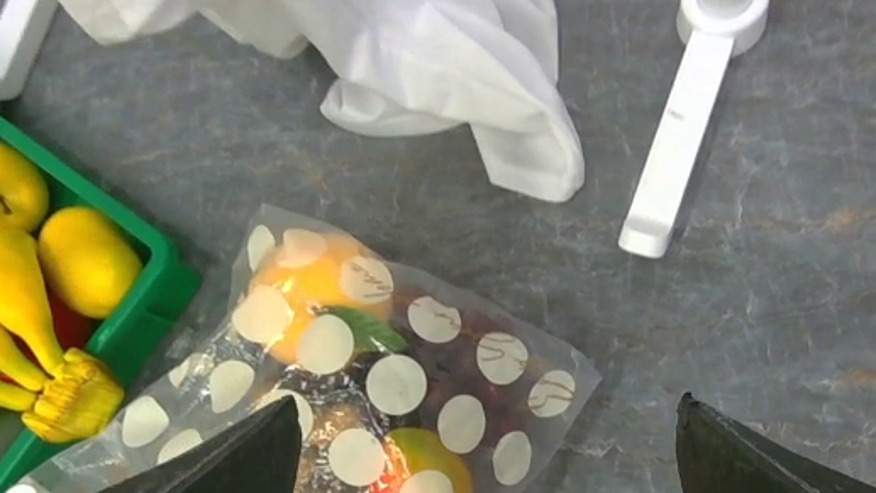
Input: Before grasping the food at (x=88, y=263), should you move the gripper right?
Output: No
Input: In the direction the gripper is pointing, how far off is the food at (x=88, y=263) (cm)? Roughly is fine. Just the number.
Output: 22
